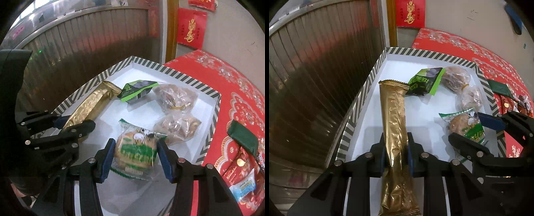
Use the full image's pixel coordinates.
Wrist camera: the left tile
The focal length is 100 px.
**Question:** camera to the green-and-white cake packet @ x=135, y=153 distance pls
**Answer:** 9.8 cm

**Question:** What's the depth of the gold packet @ x=93, y=106 in this frame?
**Answer:** 15.0 cm

**Question:** How far off is the surface at x=82, y=123 from whoever took this picture?
**Answer:** 13.0 cm

**Question:** Which is nearer to us in this shot, the surface at x=175, y=52 or the surface at x=163, y=99?
**Answer:** the surface at x=163, y=99

**Question:** Guess how far the surface at x=157, y=88 is from the lens.
**Answer:** 15.3 cm

